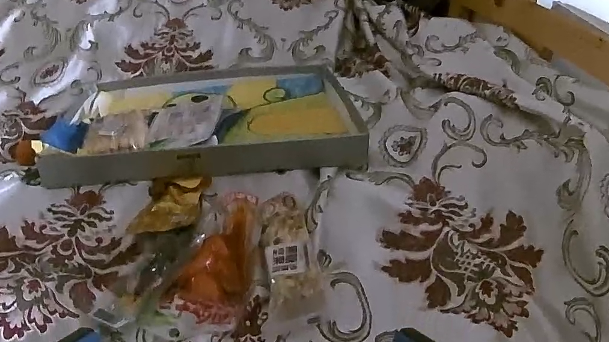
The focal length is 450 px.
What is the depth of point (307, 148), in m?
0.447
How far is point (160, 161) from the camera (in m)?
0.444
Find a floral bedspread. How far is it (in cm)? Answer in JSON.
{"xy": [527, 214], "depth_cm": 36.4}
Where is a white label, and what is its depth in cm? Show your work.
Position in the image: (287, 258)
Edges: (266, 261), (304, 258)
Apparent span = √((304 − 266)² + (261 − 258)²) = 38 px
True span ≈ 2.8 cm
Distance = focal length × true span / apparent span = 450 × 2.8 / 38 = 33.2 cm
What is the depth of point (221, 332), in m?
0.315
